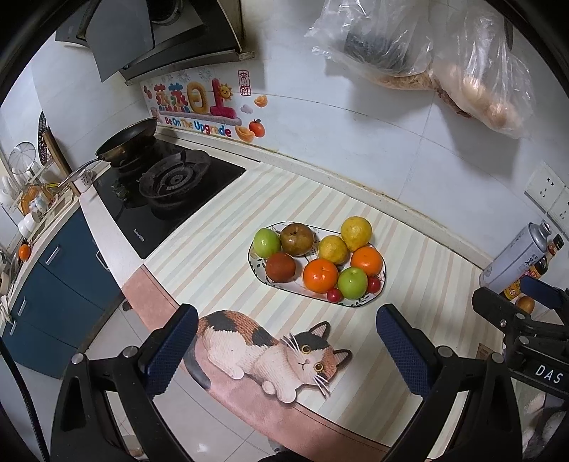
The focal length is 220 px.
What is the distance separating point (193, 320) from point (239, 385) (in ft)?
0.949

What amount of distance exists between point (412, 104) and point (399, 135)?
3.10 inches

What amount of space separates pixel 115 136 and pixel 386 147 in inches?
42.83

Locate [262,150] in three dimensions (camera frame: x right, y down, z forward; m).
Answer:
(-0.071, -0.283, 0.637)

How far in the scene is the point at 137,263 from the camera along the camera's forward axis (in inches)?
17.84

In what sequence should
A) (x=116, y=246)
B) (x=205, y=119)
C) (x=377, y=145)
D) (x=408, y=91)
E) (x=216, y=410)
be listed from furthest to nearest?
(x=216, y=410) > (x=205, y=119) > (x=116, y=246) > (x=377, y=145) > (x=408, y=91)

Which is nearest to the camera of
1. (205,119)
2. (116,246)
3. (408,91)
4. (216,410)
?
(408,91)

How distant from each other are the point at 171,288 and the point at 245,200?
11.46 inches

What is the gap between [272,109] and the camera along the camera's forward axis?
50.7 centimetres

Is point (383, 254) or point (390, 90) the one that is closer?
point (390, 90)

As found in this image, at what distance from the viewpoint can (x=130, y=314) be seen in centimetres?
112.3

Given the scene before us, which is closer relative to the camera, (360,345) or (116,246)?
(360,345)

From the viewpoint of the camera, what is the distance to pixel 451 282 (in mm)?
396

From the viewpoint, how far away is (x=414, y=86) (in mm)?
246

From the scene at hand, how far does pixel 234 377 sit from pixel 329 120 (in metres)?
0.562

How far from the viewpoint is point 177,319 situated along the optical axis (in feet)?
0.299

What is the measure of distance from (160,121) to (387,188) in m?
1.096

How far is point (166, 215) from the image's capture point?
1.766 ft

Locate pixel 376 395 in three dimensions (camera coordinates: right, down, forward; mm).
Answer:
(155, 265, 282)

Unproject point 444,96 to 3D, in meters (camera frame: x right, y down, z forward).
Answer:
(0.265, -0.242, 0.230)

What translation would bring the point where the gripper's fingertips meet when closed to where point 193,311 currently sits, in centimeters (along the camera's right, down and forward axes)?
(-4.8, 0.2, -2.8)

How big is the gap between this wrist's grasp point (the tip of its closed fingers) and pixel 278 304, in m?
0.278

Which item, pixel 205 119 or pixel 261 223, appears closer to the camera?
pixel 261 223

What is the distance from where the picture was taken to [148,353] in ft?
0.219

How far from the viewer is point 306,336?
35.7 cm

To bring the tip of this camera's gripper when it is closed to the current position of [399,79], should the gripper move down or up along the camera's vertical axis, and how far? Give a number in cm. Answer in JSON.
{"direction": "up", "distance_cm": 30.3}

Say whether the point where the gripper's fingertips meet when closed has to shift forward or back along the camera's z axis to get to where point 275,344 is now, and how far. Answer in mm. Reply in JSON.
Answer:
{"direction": "forward", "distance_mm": 220}
